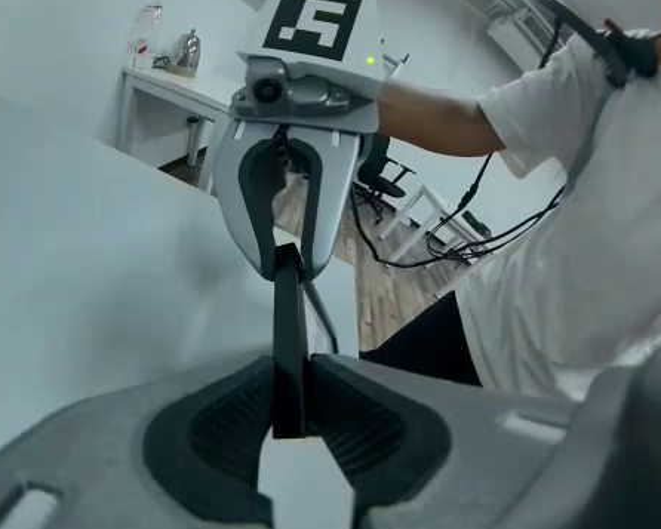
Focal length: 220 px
Pixel <191, 347> appears at a camera distance of 17 centimetres.
The image puts pixel <242, 300> at a depth of 24 centimetres.
The Euclidean distance from pixel <415, 276> to pixel <489, 277> measures 215 centimetres.
The direct distance between pixel <242, 300> and pixel <424, 280> works out to 259 centimetres.
The camera is separated from pixel <424, 280> by 254 centimetres.
